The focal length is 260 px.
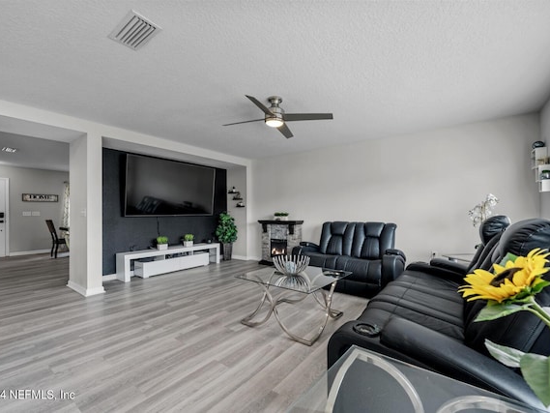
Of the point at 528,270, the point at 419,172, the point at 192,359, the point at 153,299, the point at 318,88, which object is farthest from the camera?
the point at 419,172

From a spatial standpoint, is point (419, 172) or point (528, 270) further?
point (419, 172)

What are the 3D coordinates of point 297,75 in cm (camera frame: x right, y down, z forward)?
(21, -123, 245)

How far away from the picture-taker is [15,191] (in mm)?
7183

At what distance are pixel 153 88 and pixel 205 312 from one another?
250 centimetres

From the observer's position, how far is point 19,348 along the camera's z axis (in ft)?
7.53

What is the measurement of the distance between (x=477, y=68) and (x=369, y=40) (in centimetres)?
117

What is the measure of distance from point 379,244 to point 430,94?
86.4 inches

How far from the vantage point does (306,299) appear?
3449mm

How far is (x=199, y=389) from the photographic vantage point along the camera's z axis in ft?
5.75

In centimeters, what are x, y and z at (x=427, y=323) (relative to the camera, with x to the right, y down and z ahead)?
(96, 73, 162)

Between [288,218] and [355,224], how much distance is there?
169 centimetres

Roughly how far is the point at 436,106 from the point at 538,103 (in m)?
1.18

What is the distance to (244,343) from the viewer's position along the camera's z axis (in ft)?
7.61

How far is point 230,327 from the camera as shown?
104 inches

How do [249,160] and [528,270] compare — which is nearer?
[528,270]

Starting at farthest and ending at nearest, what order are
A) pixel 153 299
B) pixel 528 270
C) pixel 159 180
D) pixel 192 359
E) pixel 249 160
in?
pixel 249 160
pixel 159 180
pixel 153 299
pixel 192 359
pixel 528 270

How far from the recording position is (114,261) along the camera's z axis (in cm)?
473

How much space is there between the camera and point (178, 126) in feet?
12.7

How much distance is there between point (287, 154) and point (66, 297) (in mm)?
4465

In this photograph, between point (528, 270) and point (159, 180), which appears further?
point (159, 180)

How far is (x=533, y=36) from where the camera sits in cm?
189

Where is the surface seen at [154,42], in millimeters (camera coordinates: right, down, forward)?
(-904, -1234, 1979)
